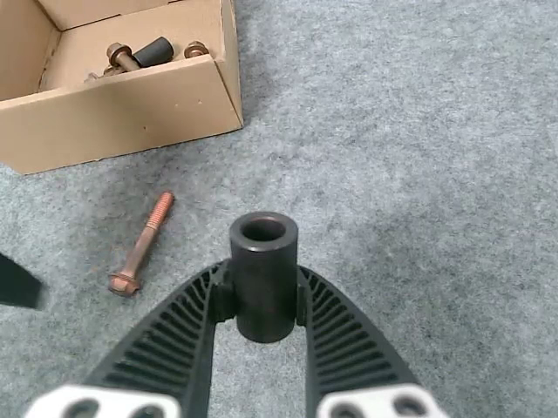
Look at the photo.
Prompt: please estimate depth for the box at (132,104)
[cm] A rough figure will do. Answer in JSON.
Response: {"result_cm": 26}

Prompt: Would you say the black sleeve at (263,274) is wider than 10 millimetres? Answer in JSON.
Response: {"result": true}

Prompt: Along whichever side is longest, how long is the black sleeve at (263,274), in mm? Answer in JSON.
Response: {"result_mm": 43}

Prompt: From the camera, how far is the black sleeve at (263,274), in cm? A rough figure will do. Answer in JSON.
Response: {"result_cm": 11}

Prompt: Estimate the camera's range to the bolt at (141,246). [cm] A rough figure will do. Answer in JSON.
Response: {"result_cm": 26}

